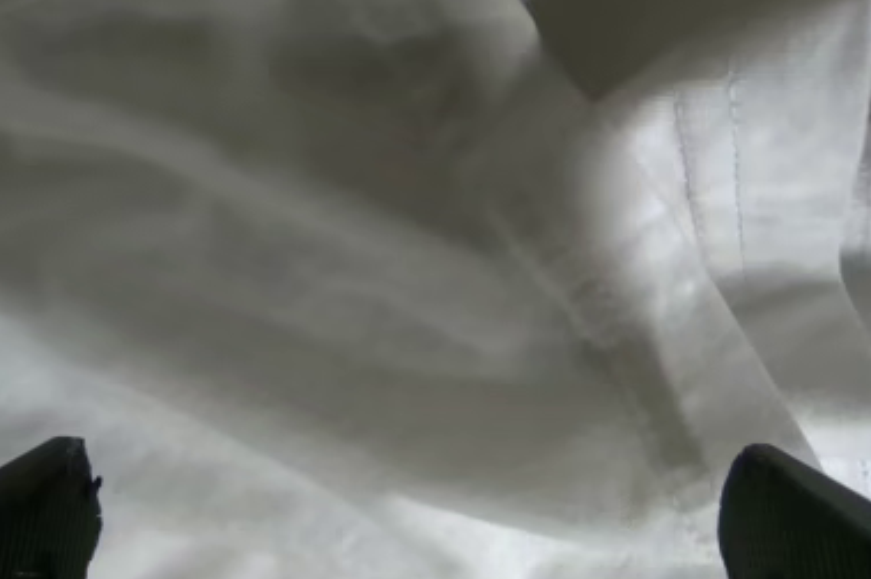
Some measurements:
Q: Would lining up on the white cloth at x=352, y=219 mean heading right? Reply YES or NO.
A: NO.
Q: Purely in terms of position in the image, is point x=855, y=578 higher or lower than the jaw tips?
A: Lower.
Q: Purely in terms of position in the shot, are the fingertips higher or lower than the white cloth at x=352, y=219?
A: Lower.
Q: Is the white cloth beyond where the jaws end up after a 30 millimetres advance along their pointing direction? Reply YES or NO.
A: YES.
